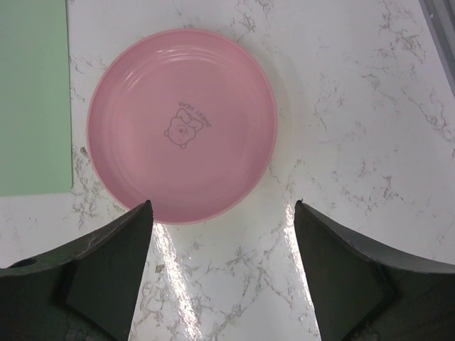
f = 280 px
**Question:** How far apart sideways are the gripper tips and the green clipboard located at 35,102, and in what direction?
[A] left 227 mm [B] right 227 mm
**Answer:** A

